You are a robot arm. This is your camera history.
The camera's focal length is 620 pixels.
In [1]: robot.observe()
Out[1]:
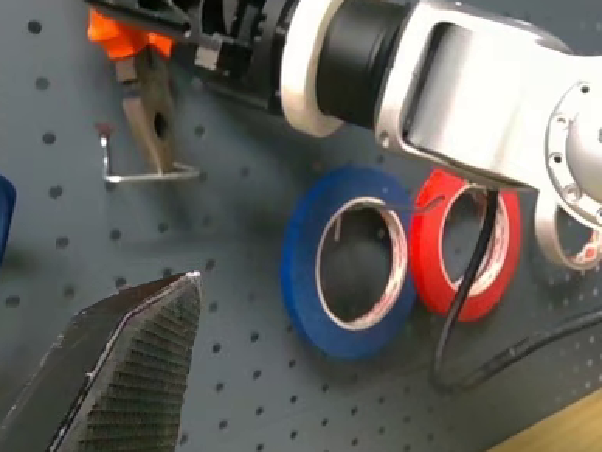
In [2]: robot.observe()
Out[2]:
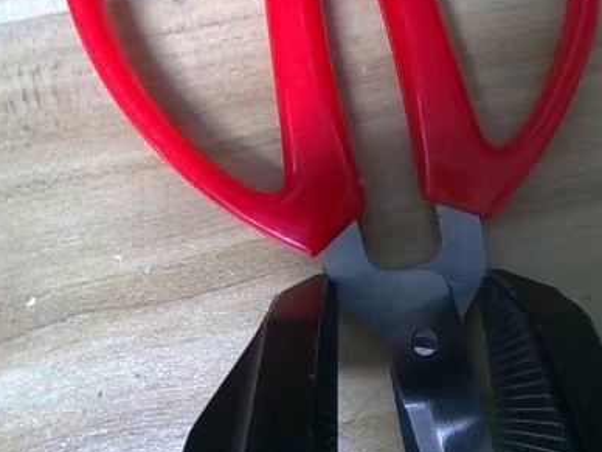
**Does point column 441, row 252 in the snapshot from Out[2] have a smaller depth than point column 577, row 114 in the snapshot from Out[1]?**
Yes

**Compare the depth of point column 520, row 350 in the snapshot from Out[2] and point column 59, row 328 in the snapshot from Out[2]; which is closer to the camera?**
Point column 520, row 350 in the snapshot from Out[2]

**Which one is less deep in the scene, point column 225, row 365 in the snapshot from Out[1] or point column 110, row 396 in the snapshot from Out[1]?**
Point column 110, row 396 in the snapshot from Out[1]

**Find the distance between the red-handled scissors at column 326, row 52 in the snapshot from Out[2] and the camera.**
101 mm

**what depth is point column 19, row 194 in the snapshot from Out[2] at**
112 mm

